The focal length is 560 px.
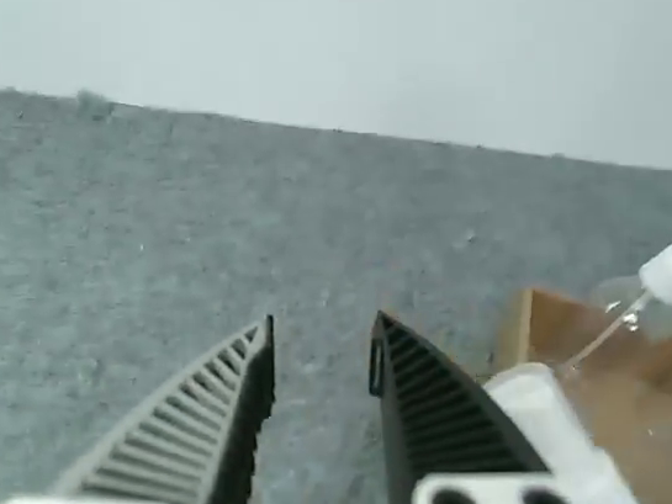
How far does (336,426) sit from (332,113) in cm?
26.2

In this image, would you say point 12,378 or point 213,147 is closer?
point 12,378

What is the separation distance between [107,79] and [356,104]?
0.202 metres

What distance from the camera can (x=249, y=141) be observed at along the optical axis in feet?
1.378

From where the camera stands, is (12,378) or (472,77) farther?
(472,77)

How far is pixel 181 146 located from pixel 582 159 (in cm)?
32.7

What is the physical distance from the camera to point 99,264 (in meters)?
0.336

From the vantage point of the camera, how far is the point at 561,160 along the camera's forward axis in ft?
1.469

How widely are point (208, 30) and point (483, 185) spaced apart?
235mm

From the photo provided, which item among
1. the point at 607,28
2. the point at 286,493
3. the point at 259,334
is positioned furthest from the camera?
the point at 607,28

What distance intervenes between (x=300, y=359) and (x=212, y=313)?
0.058 metres

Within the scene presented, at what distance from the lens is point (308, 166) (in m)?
0.409

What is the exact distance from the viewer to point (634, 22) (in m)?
0.385

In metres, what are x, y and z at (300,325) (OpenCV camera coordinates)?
(-0.021, 0.043, 0.322)

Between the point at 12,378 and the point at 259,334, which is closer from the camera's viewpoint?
the point at 259,334

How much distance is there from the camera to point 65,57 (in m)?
0.441

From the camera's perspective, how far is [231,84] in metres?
0.443

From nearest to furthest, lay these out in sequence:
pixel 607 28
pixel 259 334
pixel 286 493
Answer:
pixel 259 334, pixel 286 493, pixel 607 28

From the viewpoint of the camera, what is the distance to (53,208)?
36.0 centimetres

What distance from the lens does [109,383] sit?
29.2cm

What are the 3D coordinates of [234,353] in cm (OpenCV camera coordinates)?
(-2.0, 2.0, 11.2)

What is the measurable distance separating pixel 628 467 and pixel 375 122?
298mm

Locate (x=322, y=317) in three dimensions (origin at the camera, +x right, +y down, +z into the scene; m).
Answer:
(-0.008, 0.039, 0.328)
